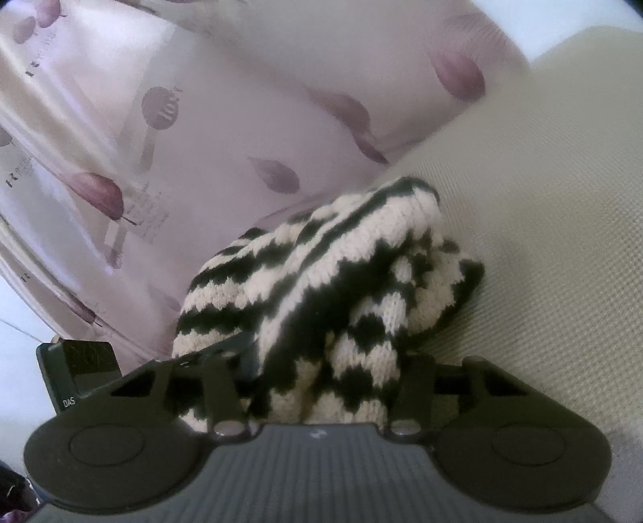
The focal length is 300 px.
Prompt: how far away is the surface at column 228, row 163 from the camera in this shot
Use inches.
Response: Its depth is about 16.9 inches.

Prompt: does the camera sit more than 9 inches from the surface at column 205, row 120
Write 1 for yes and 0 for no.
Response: 1

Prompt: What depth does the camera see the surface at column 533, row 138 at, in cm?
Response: It's roughly 17.7 centimeters from the lens.

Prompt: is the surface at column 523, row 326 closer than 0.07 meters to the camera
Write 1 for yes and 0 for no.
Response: 0

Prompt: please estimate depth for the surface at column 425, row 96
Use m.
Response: It's roughly 0.298 meters from the lens.

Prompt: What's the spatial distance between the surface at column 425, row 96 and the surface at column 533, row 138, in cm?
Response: It's about 16.6 centimeters.

